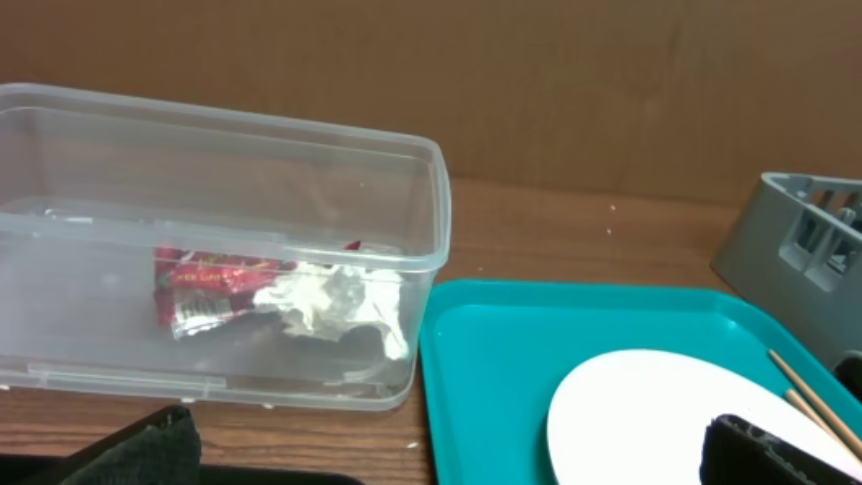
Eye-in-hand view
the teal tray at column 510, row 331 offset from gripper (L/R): 4.2 cm to the right
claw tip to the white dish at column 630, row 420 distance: 26.0 cm
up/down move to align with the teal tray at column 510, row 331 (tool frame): 15.2 cm down
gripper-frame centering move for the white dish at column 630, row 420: 10.8 cm to the right; 16.2 cm down
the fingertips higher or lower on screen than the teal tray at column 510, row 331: lower
